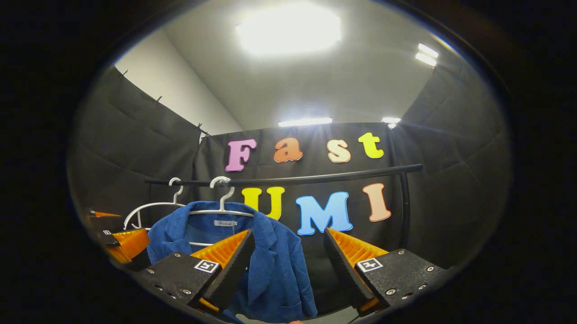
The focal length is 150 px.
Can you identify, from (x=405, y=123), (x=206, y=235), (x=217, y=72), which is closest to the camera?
(x=206, y=235)

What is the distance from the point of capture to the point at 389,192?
2.689ft

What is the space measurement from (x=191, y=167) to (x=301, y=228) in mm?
1070

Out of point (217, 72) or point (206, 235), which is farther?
point (217, 72)

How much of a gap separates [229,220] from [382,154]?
113.1cm

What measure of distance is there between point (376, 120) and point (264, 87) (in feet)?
8.056

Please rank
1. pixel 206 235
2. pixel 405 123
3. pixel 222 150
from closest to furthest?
1. pixel 206 235
2. pixel 405 123
3. pixel 222 150

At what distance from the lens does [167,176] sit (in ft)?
2.588

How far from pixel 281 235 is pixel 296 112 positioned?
271.1 centimetres

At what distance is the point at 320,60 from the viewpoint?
4.824 ft

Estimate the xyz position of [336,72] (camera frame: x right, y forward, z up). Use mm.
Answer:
(708, 1659, 1576)

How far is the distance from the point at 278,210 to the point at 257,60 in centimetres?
208.7

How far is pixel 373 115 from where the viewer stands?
2.531 m

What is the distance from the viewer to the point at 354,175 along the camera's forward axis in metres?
0.256

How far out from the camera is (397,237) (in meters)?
0.653

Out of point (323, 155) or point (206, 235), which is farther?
point (323, 155)

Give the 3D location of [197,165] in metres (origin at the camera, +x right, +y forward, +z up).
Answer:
(-0.828, 1.105, -0.006)

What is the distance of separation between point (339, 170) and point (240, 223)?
822 millimetres

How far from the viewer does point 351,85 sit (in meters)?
1.882

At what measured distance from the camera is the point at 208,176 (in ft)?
3.543

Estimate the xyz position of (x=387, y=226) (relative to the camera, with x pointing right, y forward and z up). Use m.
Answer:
(0.648, 0.710, -0.460)

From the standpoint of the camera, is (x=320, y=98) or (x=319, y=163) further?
(x=320, y=98)

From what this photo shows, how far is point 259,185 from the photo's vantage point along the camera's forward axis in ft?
0.939
